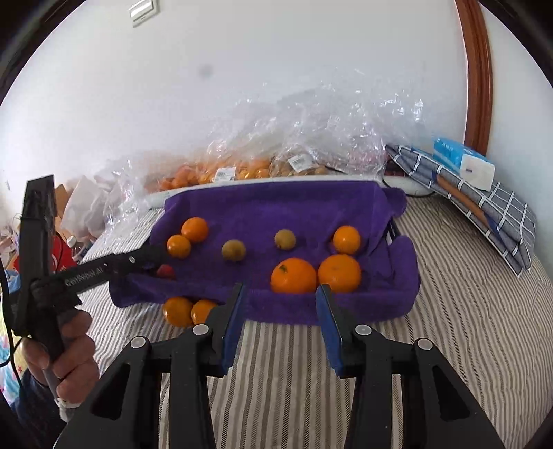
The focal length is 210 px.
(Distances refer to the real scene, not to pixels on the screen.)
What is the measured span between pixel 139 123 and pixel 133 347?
61.5cm

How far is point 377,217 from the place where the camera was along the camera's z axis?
25.0cm

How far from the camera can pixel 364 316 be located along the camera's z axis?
0.535ft

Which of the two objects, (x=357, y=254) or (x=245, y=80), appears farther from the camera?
(x=245, y=80)

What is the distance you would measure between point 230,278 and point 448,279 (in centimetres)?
25.5

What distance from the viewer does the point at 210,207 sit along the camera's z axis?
34.7cm

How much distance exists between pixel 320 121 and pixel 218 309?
1.288ft

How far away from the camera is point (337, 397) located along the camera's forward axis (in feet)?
0.412

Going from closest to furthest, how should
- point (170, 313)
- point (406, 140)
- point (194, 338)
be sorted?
point (194, 338)
point (170, 313)
point (406, 140)

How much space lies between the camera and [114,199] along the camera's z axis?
34.7cm

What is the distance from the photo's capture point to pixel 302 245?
0.837 feet

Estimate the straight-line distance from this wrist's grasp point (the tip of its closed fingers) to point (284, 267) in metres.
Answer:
0.059

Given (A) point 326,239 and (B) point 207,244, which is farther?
(B) point 207,244

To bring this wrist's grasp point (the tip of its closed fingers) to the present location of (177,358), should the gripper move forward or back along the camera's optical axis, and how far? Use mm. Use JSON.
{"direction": "back", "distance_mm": 71}

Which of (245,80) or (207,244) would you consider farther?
(245,80)

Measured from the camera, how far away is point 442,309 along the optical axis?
0.161m

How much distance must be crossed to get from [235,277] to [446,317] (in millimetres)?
234

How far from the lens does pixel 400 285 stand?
0.564 ft

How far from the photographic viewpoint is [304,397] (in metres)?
0.131

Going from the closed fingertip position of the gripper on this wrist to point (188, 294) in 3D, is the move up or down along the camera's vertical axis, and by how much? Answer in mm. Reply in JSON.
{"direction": "down", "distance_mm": 22}

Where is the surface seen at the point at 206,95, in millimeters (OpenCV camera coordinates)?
(-172, -325, 396)

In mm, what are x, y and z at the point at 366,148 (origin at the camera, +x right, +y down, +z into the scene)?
(146, -146, 316)

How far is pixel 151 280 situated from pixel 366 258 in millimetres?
242

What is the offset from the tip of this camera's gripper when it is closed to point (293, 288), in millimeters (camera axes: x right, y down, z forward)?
(10, 9, 47)

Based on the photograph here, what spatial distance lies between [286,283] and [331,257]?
5.1 cm

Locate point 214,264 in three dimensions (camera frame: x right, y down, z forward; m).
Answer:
(-0.081, 0.036, 0.254)

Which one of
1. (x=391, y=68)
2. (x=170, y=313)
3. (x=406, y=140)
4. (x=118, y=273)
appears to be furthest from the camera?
(x=391, y=68)
